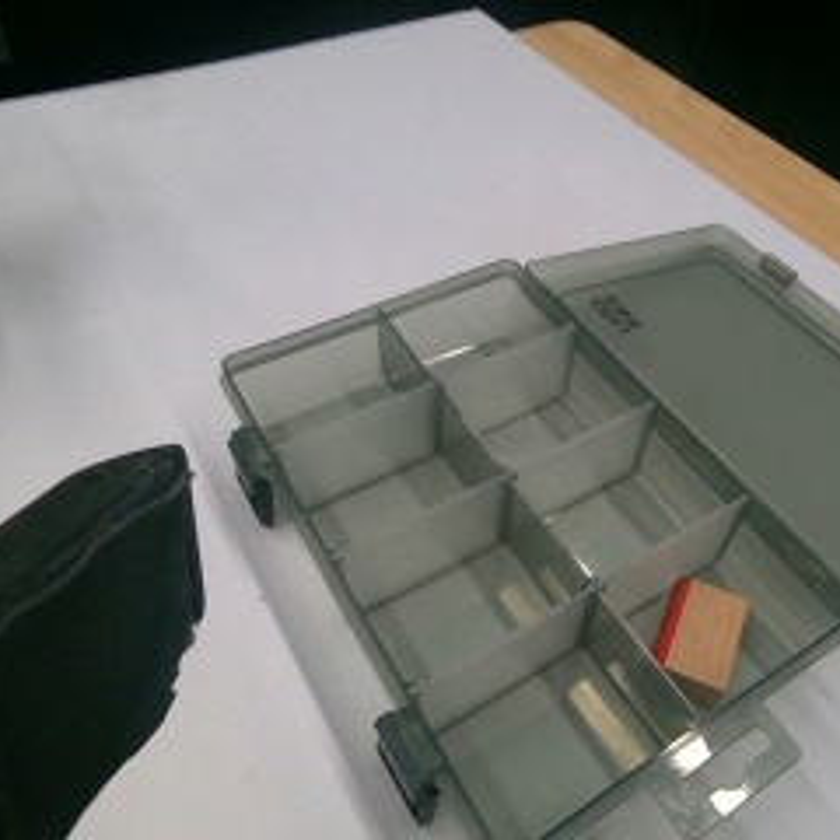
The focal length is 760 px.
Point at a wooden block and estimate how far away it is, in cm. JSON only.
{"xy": [701, 624], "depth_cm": 24.7}
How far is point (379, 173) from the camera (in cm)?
44.3
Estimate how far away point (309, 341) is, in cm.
29.3
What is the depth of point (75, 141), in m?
0.448
